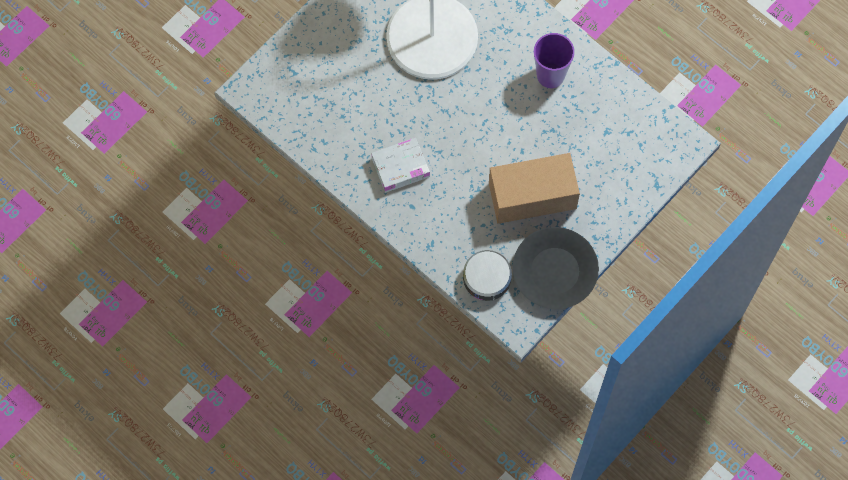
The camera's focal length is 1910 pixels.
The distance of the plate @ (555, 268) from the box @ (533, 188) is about 0.15 metres.
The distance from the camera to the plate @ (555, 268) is 3.37 metres.
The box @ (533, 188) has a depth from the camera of 3.33 metres.
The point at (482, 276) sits 3.33 metres from the camera.
